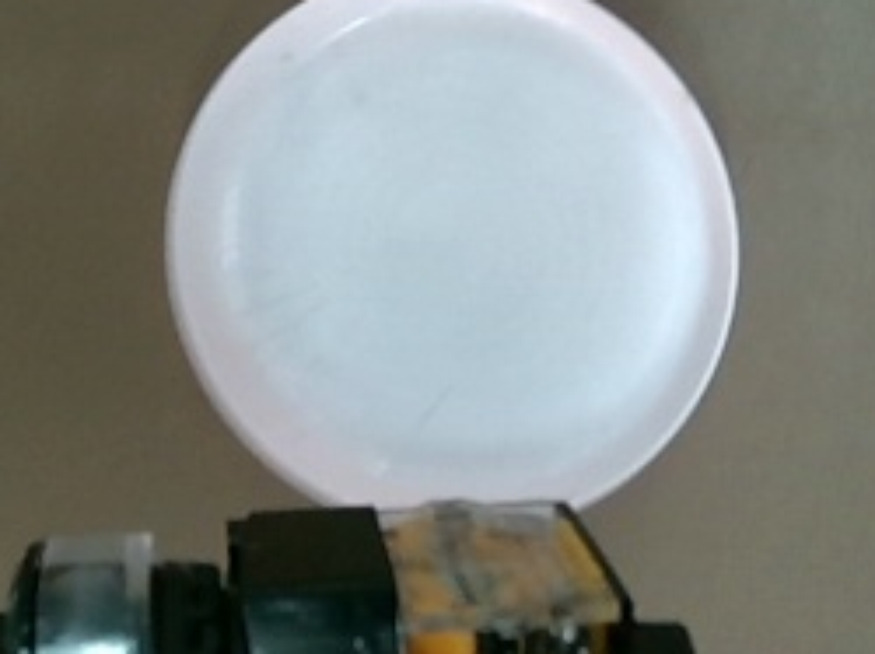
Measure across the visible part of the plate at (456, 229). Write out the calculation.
Actual size ≈ 18.7 cm
Opposite edges: (169, 236), (736, 236)
Size in pixels = 736 - 169 = 567 px
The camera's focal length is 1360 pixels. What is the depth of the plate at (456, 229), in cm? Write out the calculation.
Distance from the camera = focal length · actual size / size in pixels = 1360 · 18.7 / 567 = 44.9 cm
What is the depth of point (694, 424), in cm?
44.6
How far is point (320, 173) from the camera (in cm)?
45.7
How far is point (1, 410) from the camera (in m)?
0.49
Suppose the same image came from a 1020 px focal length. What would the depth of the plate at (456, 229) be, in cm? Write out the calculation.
Distance from the camera = focal length · actual size / size in pixels = 1020 · 18.7 / 567 = 33.6 cm
